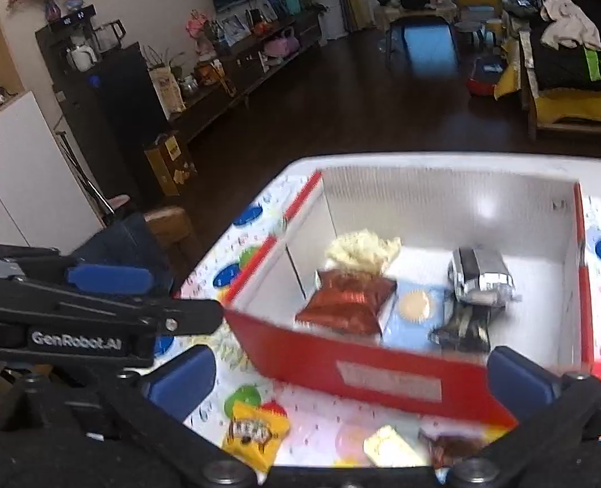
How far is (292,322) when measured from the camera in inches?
17.38

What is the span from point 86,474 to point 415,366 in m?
0.244

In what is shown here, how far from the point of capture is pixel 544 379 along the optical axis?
0.283ft

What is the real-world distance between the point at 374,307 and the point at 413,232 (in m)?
0.122

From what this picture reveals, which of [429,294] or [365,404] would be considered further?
[429,294]

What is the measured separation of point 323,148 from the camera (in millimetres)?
2340

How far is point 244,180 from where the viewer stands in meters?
2.300

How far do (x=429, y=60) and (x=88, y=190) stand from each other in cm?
271.4

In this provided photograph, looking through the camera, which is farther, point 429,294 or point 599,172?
point 599,172

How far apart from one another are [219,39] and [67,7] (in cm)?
145.8

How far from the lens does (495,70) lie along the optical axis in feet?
7.929

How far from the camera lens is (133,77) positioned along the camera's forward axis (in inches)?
84.34

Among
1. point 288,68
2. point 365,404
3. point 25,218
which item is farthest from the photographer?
point 288,68

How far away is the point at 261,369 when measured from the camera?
38.8 cm

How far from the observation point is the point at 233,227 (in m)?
0.624

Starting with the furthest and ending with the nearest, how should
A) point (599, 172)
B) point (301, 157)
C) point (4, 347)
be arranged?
point (301, 157) → point (599, 172) → point (4, 347)

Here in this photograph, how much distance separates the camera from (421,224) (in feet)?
1.495

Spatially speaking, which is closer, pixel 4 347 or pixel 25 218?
pixel 4 347

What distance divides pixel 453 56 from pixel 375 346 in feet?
11.427

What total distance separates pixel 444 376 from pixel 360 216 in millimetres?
257

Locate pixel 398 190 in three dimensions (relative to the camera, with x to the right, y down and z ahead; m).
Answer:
(0.104, -0.058, 0.441)

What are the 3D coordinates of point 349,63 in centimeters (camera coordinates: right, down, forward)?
(40.2, -160.9, 352.4)

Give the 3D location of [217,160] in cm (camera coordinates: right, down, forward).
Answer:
(-53.2, -52.7, 262.2)
